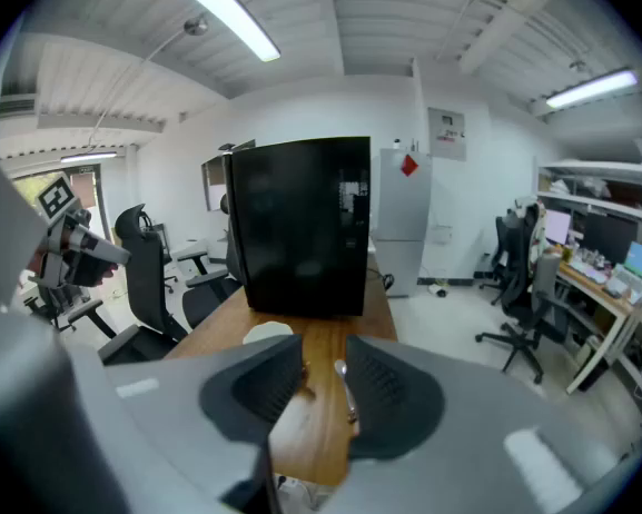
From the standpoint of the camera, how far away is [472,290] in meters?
1.69

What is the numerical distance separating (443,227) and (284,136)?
7.366 ft

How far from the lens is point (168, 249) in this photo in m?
2.79

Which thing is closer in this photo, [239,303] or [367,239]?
[367,239]

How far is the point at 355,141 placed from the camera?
0.31m

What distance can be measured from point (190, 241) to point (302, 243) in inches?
126.18

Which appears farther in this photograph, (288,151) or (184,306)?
(184,306)

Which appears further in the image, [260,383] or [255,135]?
[255,135]

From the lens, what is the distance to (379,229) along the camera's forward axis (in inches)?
58.44

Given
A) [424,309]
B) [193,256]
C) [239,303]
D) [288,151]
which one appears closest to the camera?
[288,151]

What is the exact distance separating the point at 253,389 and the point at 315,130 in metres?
2.33

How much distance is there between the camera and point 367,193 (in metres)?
0.34

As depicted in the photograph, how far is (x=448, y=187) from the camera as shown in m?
1.53

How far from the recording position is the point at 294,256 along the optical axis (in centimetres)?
42.8

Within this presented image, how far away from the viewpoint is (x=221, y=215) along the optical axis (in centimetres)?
235.3

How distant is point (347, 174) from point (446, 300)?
1975 millimetres

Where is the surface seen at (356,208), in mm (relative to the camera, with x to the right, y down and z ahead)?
(79, -108, 359)

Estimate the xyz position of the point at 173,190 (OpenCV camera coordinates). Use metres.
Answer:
(-2.719, -1.211, 2.354)

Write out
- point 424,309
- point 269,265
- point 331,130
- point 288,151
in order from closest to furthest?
point 288,151 → point 269,265 → point 424,309 → point 331,130

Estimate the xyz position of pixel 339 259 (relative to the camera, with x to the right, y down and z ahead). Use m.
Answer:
(0.047, 0.007, 0.409)

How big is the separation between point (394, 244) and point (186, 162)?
3.38 metres

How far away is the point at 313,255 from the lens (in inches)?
16.42

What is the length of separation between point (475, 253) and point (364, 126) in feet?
6.86
